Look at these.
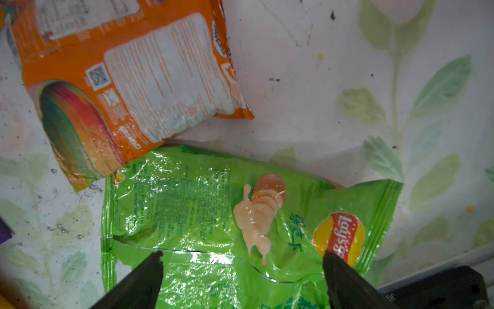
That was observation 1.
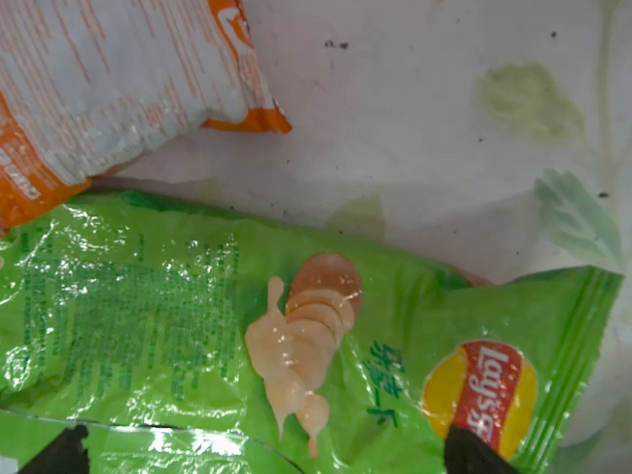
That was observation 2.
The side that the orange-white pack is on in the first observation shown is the left.
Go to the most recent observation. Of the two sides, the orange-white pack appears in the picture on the left.
